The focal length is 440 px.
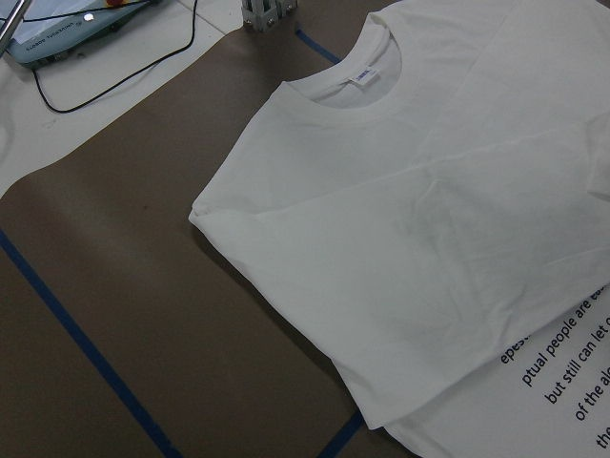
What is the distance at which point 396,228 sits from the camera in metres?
0.422

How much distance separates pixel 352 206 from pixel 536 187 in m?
0.181

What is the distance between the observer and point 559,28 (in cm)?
52.8

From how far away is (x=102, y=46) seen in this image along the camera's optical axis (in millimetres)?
699

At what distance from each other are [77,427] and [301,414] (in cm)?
18.3

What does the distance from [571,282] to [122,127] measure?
1.567 feet

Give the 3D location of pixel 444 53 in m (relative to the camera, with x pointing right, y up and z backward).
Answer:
(0.163, 0.208, -0.519)

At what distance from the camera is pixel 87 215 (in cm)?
44.6

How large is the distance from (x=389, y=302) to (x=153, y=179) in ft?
0.881

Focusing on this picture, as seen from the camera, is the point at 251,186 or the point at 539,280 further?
the point at 251,186

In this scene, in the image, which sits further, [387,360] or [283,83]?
[283,83]

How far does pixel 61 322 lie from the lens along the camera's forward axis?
399 millimetres

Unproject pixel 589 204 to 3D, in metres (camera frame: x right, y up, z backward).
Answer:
(0.271, 0.026, -0.422)

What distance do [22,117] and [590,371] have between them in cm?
75.8

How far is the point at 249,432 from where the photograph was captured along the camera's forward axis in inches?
13.88

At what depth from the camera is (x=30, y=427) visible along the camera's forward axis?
0.361m

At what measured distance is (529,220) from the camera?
0.418 metres

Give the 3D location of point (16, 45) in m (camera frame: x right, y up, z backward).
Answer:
(-0.435, 0.281, -0.664)

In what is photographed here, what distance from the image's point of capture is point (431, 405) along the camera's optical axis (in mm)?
353

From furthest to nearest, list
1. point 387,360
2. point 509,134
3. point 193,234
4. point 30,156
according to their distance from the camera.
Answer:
point 30,156
point 509,134
point 193,234
point 387,360

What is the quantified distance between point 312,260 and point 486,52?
32.9 centimetres

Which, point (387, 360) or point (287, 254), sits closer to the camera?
point (387, 360)

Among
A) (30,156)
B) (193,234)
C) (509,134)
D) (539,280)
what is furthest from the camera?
(30,156)
